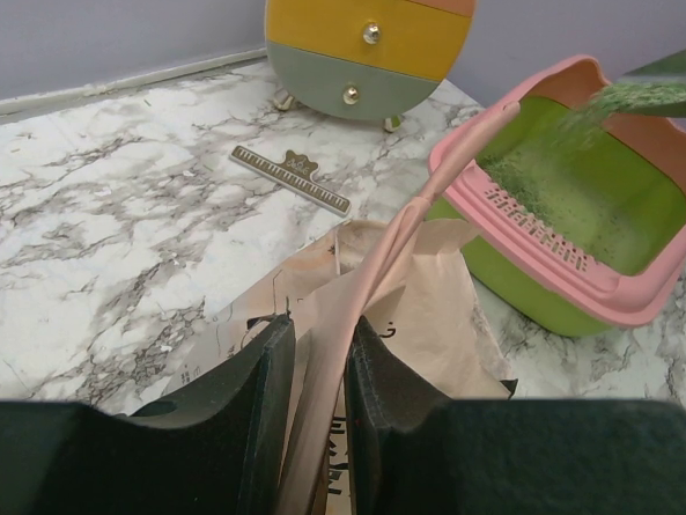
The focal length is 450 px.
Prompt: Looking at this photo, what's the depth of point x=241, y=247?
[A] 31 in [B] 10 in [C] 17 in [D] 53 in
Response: C

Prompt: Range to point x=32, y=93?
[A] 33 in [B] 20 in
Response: B

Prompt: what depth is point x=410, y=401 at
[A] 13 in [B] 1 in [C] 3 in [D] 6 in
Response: C

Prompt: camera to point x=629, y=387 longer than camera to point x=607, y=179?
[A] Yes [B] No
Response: B

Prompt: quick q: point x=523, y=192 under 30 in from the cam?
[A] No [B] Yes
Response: B

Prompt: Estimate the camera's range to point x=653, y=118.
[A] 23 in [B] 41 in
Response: A

